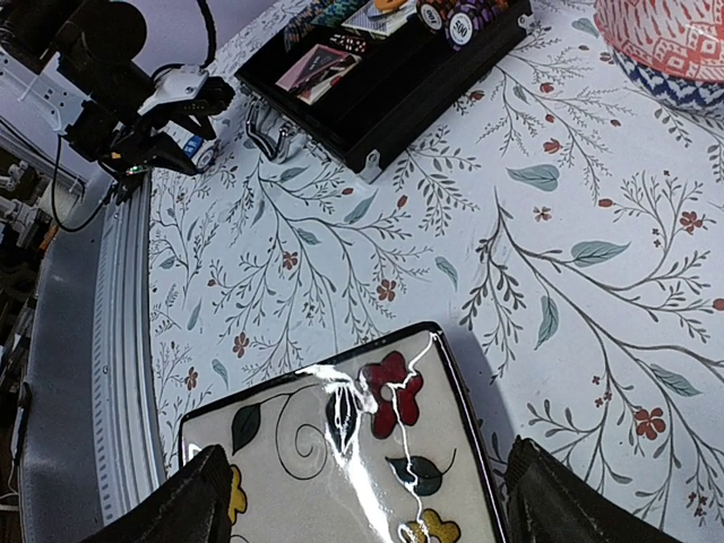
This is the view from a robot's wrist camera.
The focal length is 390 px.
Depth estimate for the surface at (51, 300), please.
Somewhere near 60.0 cm.
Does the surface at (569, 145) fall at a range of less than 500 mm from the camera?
Yes
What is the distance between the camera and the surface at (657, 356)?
It's 14.2 cm away.
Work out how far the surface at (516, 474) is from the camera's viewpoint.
About 8.6 cm.
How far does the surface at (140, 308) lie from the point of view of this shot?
Close to 37.8 cm.
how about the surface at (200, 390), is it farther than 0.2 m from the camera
Yes
